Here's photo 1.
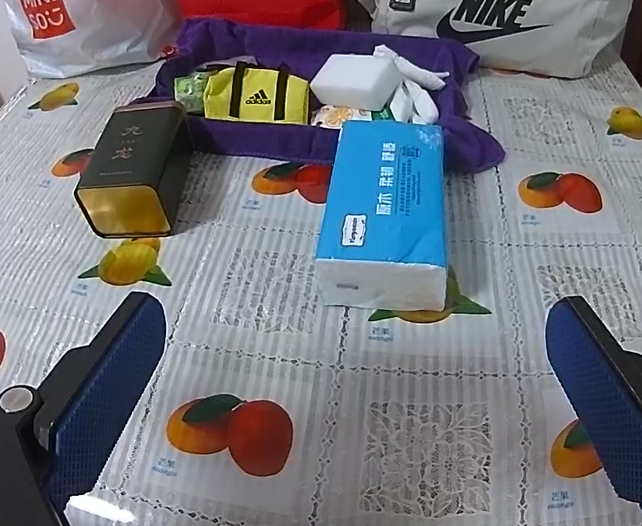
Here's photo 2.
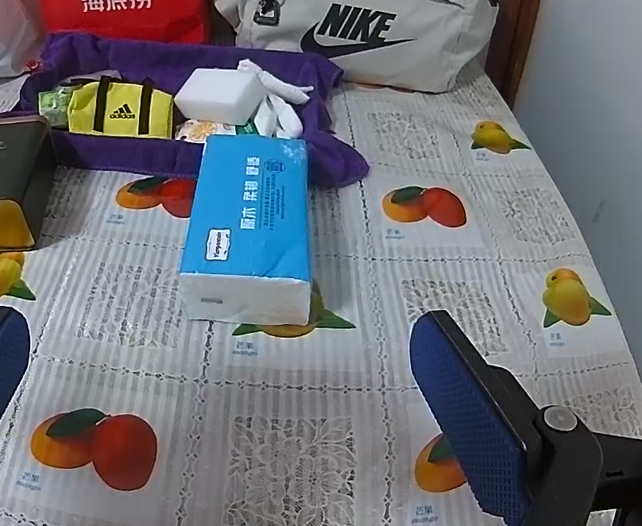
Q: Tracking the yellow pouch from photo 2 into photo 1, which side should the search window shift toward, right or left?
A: right
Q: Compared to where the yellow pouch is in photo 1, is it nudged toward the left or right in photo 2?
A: left
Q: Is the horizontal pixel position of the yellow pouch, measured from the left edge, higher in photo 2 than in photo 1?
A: no
